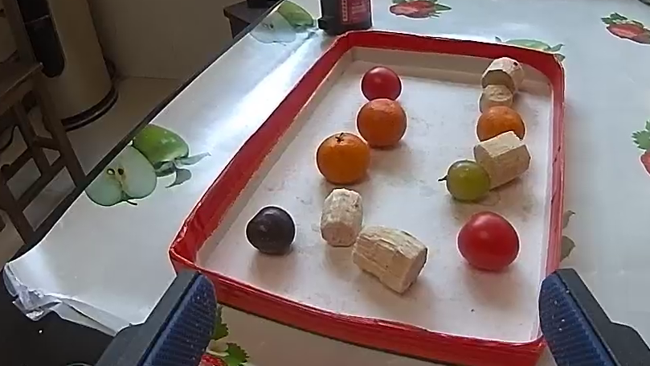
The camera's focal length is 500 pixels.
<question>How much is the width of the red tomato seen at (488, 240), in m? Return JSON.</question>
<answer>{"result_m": 0.033}</answer>
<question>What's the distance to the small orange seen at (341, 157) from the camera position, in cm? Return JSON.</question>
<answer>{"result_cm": 32.1}</answer>
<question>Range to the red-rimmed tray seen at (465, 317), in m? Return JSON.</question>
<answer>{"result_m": 0.244}</answer>
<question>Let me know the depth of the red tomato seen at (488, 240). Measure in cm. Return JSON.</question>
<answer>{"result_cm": 25.6}</answer>
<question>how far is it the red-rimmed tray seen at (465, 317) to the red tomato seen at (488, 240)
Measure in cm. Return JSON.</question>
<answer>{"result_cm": 4.2}</answer>
